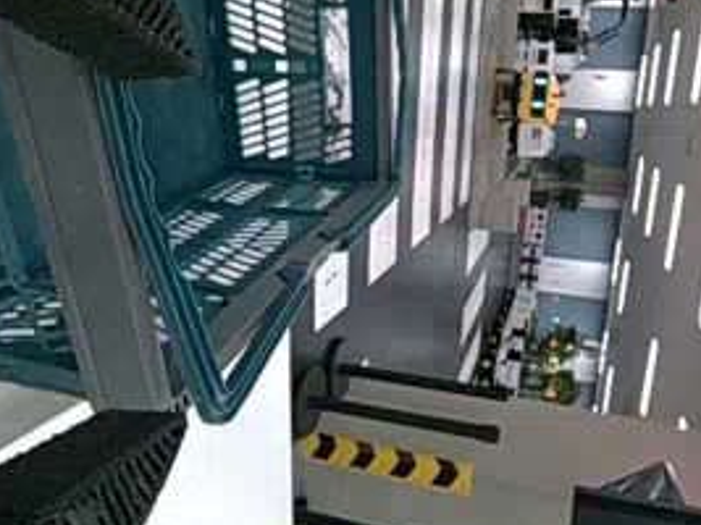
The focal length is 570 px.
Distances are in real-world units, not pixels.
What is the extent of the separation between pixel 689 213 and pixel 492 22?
3.514m

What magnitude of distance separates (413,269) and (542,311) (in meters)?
9.568

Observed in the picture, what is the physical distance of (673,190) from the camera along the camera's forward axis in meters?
7.874

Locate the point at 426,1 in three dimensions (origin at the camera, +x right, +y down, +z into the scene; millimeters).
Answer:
(514, -1754, 3712)

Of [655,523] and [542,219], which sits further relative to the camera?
[542,219]

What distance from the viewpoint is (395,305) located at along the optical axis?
156.04 inches

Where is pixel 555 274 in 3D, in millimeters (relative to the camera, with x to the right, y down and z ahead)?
(4722, 272, 12742)

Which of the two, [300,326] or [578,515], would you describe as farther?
[300,326]

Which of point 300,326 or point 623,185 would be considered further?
point 623,185

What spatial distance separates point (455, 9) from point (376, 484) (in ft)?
12.078

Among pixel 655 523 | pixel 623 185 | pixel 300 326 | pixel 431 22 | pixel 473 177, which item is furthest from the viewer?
pixel 623 185

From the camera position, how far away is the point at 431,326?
5232mm

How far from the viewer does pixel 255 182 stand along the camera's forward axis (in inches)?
19.20

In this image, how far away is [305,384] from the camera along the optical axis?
2566 millimetres

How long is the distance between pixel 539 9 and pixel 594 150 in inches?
195.58

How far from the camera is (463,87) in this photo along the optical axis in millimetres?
5195

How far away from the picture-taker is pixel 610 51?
38.129 feet

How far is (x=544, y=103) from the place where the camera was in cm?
636.3

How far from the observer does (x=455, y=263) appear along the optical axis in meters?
6.000

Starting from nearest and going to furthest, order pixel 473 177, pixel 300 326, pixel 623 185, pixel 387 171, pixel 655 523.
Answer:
pixel 387 171
pixel 655 523
pixel 300 326
pixel 473 177
pixel 623 185

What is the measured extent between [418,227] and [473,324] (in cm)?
409.6

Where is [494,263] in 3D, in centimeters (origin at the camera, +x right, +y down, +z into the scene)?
(252.3, 2.1, 972.7)

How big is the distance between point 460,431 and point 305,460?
78.0 cm
